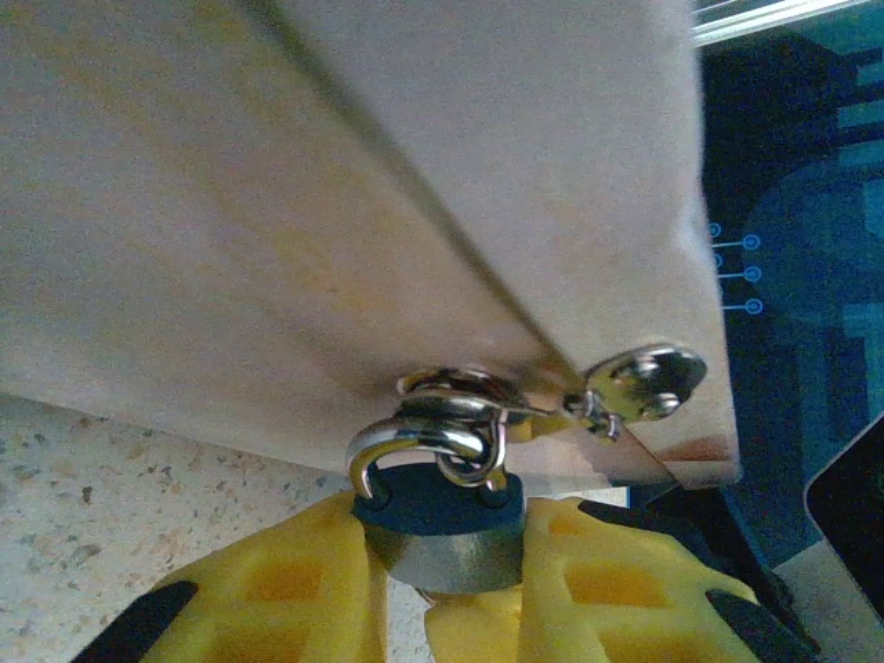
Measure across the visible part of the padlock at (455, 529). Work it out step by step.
Real span ≈ 2.3 cm
Endpoints: (363, 523), (523, 534)
Span in the image = √((523 − 363)² + (534 − 523)²) = 160 px
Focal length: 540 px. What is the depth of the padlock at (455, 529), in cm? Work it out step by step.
Distance from the camera = focal length × real span ÷ span in the image = 540 × 2.3 ÷ 160 = 7.8 cm
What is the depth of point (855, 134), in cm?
56.7
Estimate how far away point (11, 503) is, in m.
0.100
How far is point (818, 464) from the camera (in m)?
0.552
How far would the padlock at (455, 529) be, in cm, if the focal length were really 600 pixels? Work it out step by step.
Distance from the camera = focal length × real span ÷ span in the image = 600 × 2.3 ÷ 160 = 8.6 cm
